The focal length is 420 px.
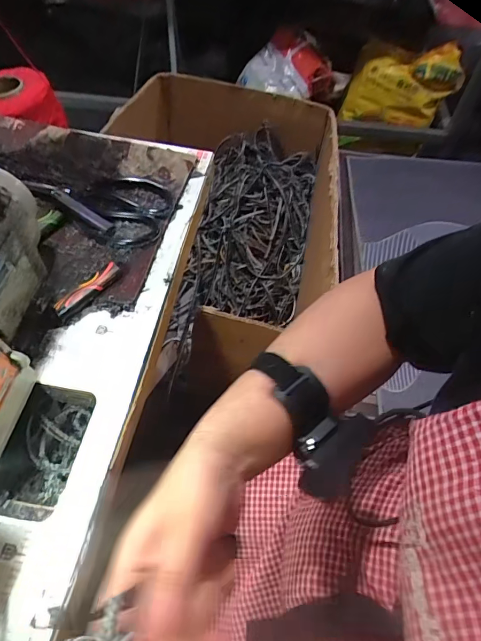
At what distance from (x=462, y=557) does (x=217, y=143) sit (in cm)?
106.1

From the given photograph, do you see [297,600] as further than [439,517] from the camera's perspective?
Yes

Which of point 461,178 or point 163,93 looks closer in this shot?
point 163,93

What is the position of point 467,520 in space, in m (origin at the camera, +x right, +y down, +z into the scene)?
(0.119, 0.105, 0.220)

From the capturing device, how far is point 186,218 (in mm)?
524

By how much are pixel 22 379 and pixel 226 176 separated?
0.821 meters

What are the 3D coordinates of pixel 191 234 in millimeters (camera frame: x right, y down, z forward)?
(-60, -106, 514)

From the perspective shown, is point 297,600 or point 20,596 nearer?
point 20,596

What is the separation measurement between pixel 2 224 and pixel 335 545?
414 millimetres

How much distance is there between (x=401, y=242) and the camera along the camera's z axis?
108.3 centimetres

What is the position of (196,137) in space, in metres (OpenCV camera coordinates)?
(-0.116, -0.482, 1.101)

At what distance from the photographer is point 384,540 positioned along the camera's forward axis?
370 mm

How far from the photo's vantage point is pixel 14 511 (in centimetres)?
34.7

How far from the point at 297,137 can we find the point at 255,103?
161 mm

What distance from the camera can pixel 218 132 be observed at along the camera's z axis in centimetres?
105.8

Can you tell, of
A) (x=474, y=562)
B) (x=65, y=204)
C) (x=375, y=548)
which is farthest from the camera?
(x=65, y=204)

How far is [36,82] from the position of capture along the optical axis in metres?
0.826

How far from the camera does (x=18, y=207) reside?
386 millimetres

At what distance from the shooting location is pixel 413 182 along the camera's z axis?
1272 millimetres

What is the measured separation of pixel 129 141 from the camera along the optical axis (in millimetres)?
595

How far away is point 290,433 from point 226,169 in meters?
0.916

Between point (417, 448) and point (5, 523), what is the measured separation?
0.310m

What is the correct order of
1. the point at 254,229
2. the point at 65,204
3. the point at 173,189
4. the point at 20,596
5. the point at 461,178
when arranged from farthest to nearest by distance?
the point at 461,178, the point at 254,229, the point at 173,189, the point at 65,204, the point at 20,596
